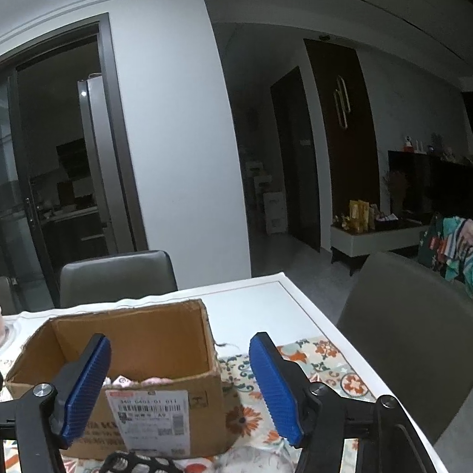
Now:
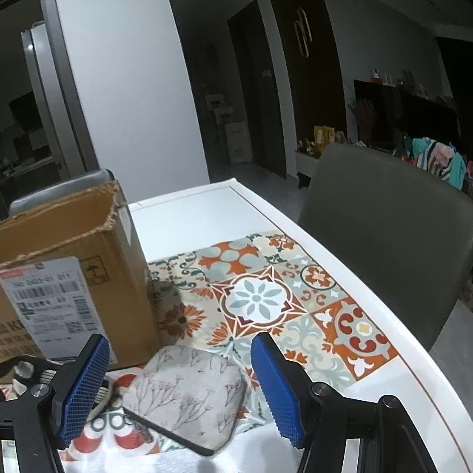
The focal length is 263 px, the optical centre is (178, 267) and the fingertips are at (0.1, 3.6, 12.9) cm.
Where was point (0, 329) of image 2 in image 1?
[91, 425]
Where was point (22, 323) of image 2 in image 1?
[116, 425]
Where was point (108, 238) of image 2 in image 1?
[216, 380]
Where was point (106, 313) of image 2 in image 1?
[196, 425]
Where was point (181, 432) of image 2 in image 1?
out of view
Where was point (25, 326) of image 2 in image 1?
[118, 427]
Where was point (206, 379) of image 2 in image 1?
out of view
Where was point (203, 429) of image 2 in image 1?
out of view
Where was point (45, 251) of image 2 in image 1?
[160, 384]
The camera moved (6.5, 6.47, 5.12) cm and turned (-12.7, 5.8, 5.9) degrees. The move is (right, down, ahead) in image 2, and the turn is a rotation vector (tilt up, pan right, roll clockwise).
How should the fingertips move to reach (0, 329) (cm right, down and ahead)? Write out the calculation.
In image 1: (91, 425)
Lens distortion: too large to triangulate
Depth ≈ 20.0 cm
Right of the camera ≈ -16.7 cm
Down from the camera ≈ 5.9 cm
Offset = (right, down, depth) − fingertips = (-16.7, 5.9, 20.0) − (0.1, 3.6, 12.9) = (-16.8, 2.3, 7.1) cm
Would closing now pinch that exact spot? no
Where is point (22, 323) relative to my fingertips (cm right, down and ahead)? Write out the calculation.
In image 1: (116, 425)
Lens distortion: too large to triangulate
Depth ≈ 19.9 cm
Right of the camera ≈ -13.9 cm
Down from the camera ≈ 5.0 cm
Offset = (right, down, depth) − fingertips = (-13.9, 5.0, 19.9) − (0.1, 3.6, 12.9) = (-14.0, 1.4, 7.0) cm
Would closing now pinch that exact spot? no
